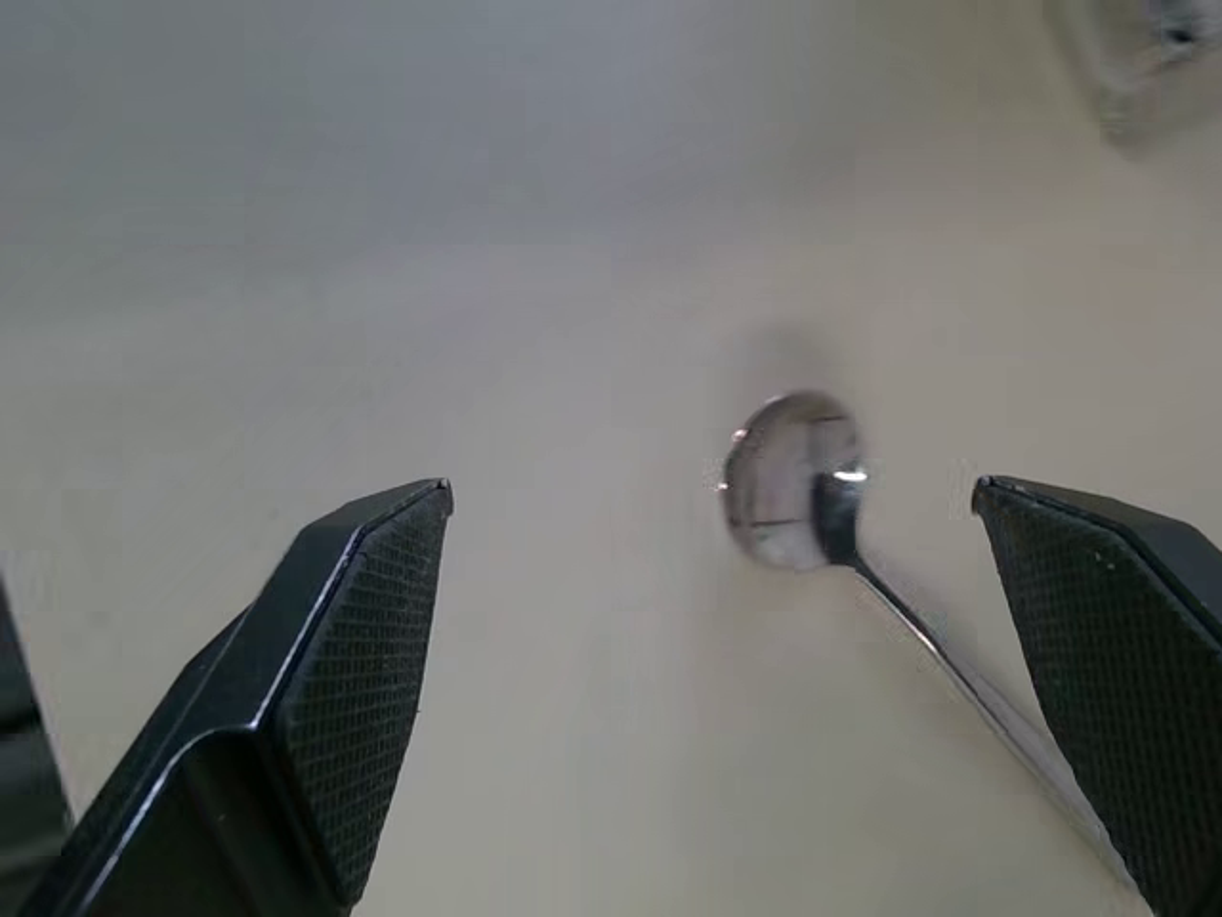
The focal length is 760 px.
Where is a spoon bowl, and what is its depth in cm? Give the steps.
Pixel: (791, 482)
Opposite edges: (791, 568), (795, 393)
Apparent span = √((795 - 791)² + (568 - 393)²) = 175 px
True span ≈ 4.7 cm
Depth = focal length × true span / apparent span = 760 × 4.7 / 175 = 20.4 cm
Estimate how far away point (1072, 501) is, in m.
0.084
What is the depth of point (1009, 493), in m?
0.095
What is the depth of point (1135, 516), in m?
0.076
